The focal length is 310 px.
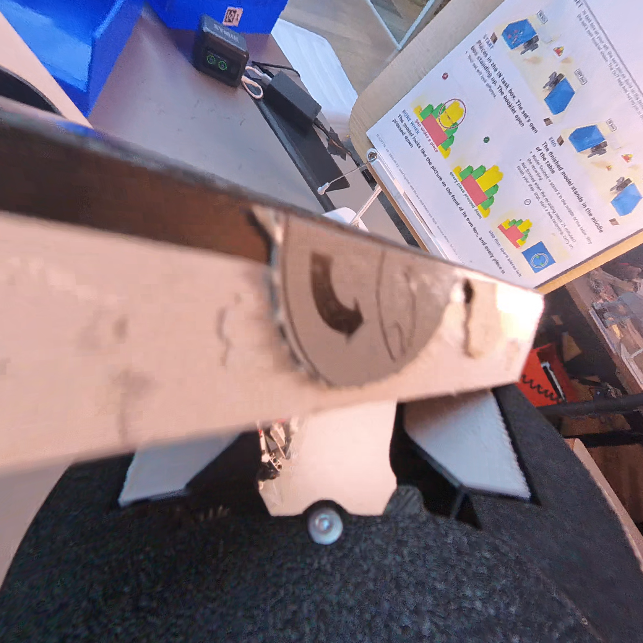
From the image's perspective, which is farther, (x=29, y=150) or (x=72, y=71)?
(x=72, y=71)

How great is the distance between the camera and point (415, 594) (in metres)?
0.043

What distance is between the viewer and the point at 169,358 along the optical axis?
1.50 inches

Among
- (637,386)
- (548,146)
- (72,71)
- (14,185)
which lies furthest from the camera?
(637,386)

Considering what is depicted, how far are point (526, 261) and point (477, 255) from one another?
54mm

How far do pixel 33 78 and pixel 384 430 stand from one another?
462mm

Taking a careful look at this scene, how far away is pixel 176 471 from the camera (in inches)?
2.51

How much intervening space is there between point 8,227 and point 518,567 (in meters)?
0.076

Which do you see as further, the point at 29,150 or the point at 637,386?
the point at 637,386

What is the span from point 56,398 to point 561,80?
1.582 ft

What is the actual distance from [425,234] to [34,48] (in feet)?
1.699

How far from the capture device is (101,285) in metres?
0.033

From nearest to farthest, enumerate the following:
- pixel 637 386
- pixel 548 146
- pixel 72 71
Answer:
pixel 548 146 → pixel 72 71 → pixel 637 386

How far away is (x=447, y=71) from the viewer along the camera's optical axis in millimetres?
354

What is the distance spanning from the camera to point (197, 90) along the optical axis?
0.504m

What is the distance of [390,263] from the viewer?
0.164 feet

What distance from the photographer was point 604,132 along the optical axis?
32.2cm

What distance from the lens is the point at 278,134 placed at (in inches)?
22.59

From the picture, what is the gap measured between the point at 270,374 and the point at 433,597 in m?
0.039

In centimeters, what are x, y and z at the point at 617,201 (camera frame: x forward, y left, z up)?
(33.0, -32.2, 12.9)

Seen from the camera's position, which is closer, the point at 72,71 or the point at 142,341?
the point at 142,341

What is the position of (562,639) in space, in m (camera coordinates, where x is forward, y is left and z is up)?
(0.039, -0.032, -0.042)

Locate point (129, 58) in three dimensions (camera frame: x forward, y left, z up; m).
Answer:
(0.453, 0.272, 0.374)
